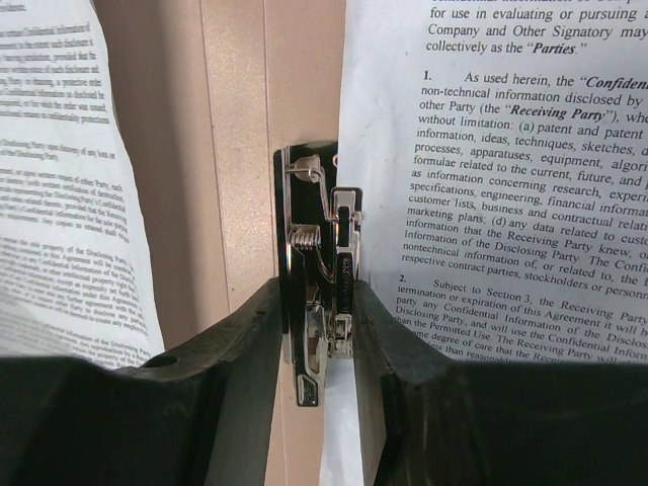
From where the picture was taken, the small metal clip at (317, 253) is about 0.13 m away.
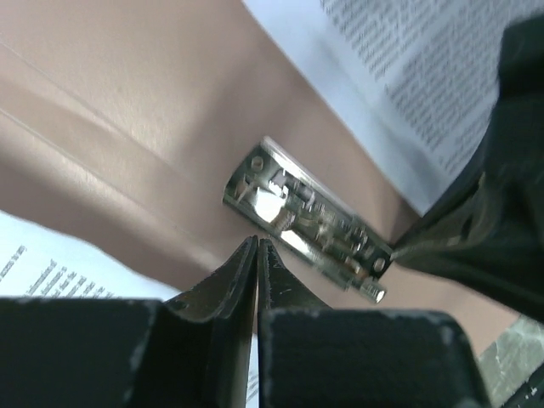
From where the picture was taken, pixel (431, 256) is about 0.14 m away.
